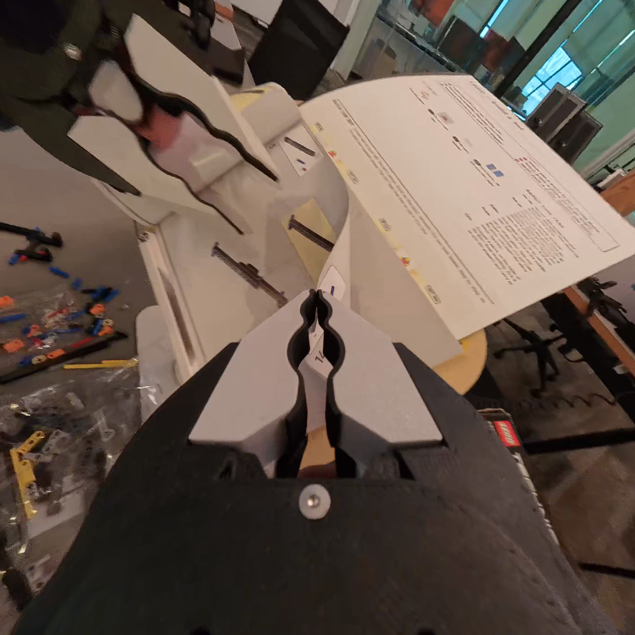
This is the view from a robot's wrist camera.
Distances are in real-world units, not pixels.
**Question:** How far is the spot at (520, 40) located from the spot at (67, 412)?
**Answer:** 6705 mm

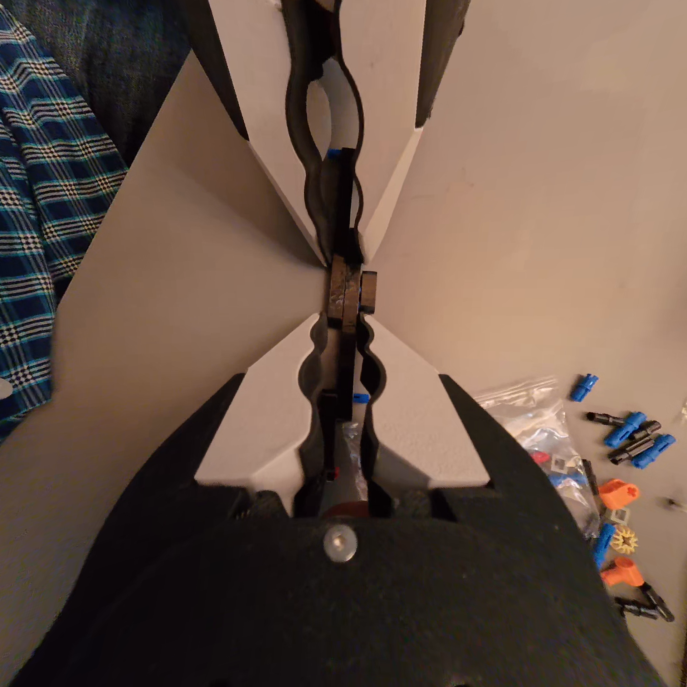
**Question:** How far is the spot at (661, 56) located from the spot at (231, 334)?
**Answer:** 322 mm

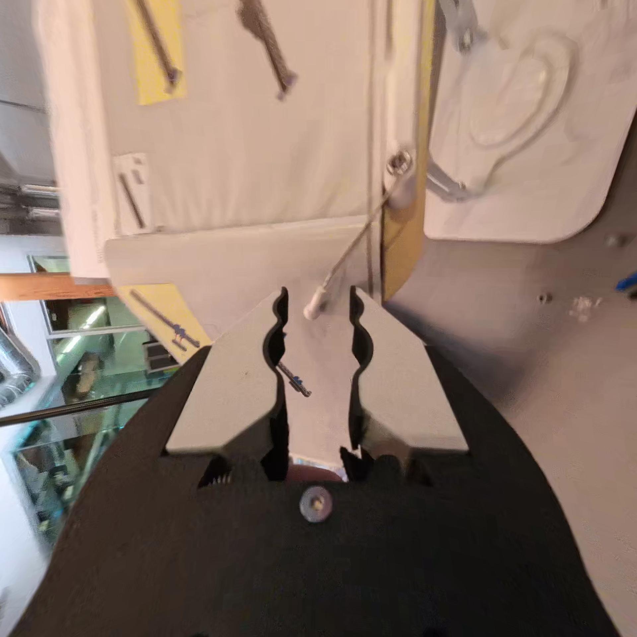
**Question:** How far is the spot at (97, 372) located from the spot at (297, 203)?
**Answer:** 5572 mm

